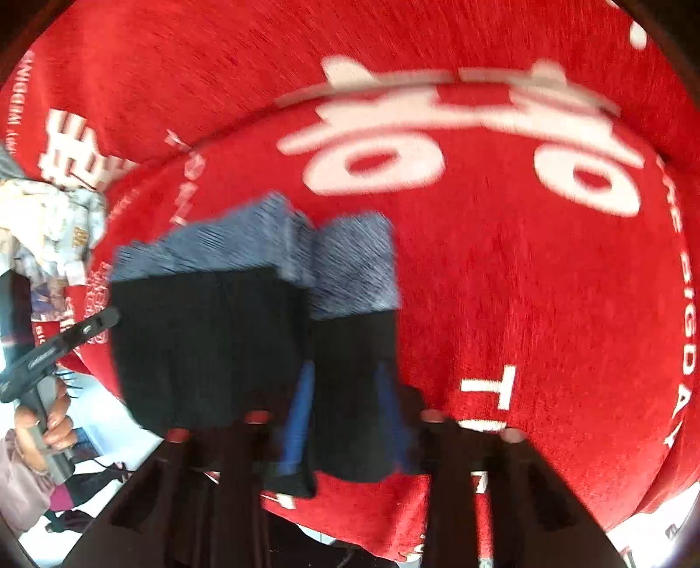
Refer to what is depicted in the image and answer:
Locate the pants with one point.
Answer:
(210, 344)

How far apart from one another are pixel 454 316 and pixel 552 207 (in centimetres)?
11.4

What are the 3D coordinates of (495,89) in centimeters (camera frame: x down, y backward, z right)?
(-19.8, -16.8, 14.5)

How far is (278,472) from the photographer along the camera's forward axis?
0.207 ft

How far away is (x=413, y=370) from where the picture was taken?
0.565 feet

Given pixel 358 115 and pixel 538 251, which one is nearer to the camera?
pixel 538 251

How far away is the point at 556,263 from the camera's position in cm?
14.2

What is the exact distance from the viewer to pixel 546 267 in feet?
0.477

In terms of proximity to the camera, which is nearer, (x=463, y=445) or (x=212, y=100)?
(x=463, y=445)

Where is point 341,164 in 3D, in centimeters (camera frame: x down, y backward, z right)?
(-11.4, -21.3, -0.3)

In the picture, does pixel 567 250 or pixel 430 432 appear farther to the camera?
pixel 567 250

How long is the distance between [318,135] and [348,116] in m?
0.035

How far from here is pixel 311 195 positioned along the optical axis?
8.65 inches

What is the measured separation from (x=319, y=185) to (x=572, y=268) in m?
0.212

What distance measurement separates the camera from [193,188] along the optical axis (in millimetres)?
298

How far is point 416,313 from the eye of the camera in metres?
0.175

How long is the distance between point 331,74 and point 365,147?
90 mm

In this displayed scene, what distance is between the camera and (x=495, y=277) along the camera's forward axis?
0.158 m
